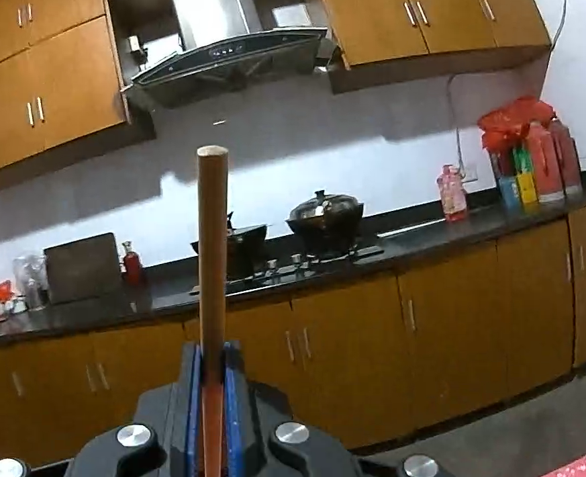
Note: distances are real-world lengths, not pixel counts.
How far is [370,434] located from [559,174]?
54.53 inches

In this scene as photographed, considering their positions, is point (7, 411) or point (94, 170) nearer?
point (7, 411)

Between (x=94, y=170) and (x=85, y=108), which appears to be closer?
(x=85, y=108)

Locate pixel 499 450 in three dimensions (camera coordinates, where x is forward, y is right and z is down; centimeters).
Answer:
(124.6, 79.6, 74.7)

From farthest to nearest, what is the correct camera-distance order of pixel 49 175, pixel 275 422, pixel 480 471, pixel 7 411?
pixel 49 175 → pixel 7 411 → pixel 480 471 → pixel 275 422

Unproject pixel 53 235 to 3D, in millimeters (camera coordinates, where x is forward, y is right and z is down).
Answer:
(1907, -1239, -22)

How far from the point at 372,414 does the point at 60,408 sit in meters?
1.232

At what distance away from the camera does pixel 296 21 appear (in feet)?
6.228

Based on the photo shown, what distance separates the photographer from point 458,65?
1.789 m

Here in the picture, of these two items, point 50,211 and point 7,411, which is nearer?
point 7,411

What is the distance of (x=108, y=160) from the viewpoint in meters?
1.905

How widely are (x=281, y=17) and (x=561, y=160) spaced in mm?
1522

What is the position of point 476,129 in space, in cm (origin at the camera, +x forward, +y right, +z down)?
(196.3, 97.2, -55.3)

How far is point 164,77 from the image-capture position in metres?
1.475

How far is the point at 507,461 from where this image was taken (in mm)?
1171

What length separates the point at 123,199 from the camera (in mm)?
1915

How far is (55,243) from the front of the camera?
6.262ft

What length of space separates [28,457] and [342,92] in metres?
2.271

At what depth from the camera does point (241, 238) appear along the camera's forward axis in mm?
1542

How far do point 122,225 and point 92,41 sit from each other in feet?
2.961

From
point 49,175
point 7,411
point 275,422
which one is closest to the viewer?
point 275,422

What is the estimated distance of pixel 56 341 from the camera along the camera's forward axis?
4.481 feet

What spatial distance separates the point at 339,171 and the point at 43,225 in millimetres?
1546
